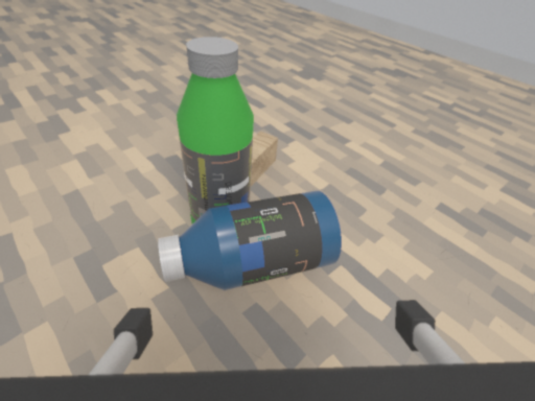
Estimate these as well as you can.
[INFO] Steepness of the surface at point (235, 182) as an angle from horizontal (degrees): 90 deg
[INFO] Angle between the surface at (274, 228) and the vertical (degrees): 64 deg
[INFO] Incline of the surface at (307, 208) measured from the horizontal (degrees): 6 deg
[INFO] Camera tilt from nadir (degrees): 46 deg
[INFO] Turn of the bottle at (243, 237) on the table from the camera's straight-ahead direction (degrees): 68 deg
